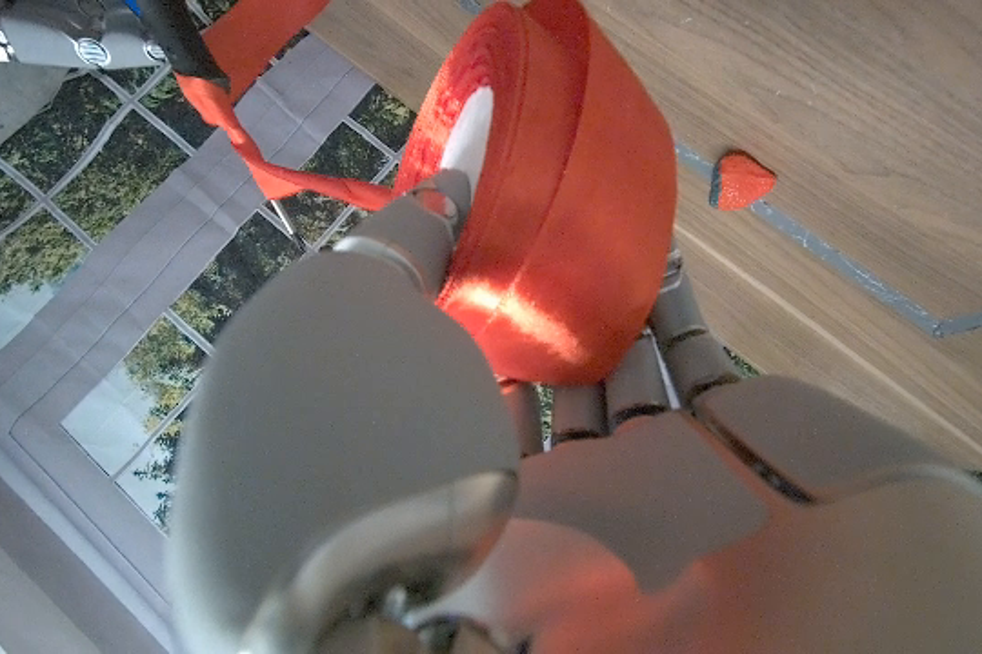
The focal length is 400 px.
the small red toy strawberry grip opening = 4.4 centimetres.
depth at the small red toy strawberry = 34.3 centimetres.
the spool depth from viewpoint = 9.5 centimetres.
